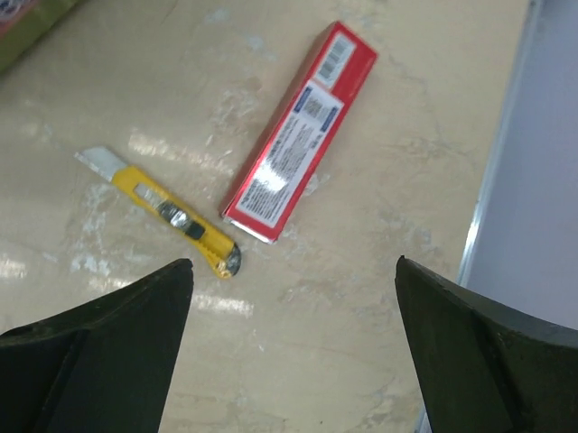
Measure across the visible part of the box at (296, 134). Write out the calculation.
True span ≈ 18.7 cm
Opposite edges: (244, 229), (353, 33)
Span in the image = sqrt((353 - 244)^2 + (229 - 33)^2) = 224 px
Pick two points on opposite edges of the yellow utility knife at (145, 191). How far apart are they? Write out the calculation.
True span ≈ 15.5 cm
Opposite edges: (93, 148), (239, 269)
Span in the image = sqrt((239 - 93)^2 + (269 - 148)^2) = 190 px
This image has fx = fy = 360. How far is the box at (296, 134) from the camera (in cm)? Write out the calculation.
Depth = focal length * true span / span in the image = 360 * 18.7 / 224 = 30.1 cm
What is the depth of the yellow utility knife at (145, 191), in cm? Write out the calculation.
Depth = focal length * true span / span in the image = 360 * 15.5 / 190 = 29.4 cm
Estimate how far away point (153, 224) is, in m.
0.299
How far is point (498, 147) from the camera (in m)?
0.438
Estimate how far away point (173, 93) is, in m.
0.293
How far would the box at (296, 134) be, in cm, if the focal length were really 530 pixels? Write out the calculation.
Depth = focal length * true span / span in the image = 530 * 18.7 / 224 = 44.2 cm
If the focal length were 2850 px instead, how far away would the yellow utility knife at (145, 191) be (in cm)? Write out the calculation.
Depth = focal length * true span / span in the image = 2850 * 15.5 / 190 = 232.5 cm
